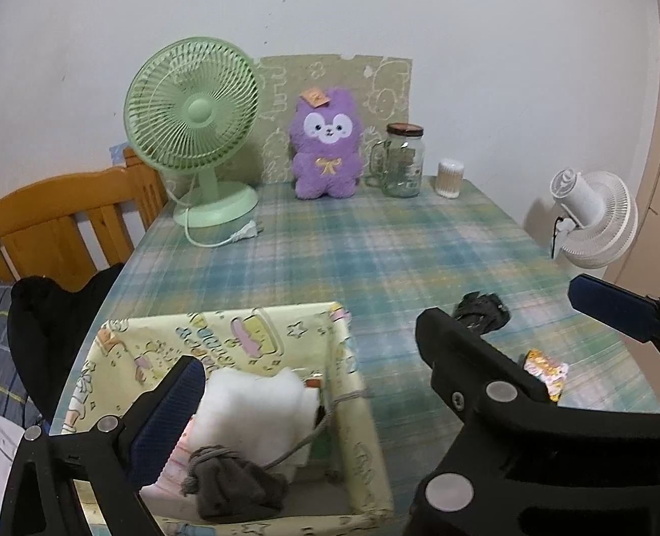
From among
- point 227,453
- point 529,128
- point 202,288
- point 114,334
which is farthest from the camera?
point 529,128

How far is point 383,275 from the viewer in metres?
0.403

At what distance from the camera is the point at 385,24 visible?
482 mm

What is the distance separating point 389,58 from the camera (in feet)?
1.736

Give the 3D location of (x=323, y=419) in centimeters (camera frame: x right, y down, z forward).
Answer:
(-0.4, 10.3, 19.2)

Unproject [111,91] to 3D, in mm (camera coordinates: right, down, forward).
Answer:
(-474, -385, 464)

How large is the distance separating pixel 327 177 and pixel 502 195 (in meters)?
0.524

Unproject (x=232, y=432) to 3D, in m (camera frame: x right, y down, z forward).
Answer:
(-0.065, 0.109, 0.178)

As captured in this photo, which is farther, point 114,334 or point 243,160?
point 243,160

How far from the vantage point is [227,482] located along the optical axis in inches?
5.05

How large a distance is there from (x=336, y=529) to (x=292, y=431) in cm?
8.2

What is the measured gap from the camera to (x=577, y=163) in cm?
70.7

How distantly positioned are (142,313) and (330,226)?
0.317m

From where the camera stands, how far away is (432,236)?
481 mm

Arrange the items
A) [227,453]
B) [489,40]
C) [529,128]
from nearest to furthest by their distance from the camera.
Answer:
1. [227,453]
2. [489,40]
3. [529,128]

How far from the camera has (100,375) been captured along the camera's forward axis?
0.573 ft

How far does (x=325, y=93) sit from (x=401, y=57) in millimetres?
185

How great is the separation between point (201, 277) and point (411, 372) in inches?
11.74

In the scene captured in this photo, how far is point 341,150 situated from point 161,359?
0.469 metres

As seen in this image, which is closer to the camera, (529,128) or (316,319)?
(316,319)

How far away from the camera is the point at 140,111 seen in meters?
0.333

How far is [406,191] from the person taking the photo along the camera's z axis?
23.17 inches

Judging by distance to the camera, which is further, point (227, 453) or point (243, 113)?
point (243, 113)
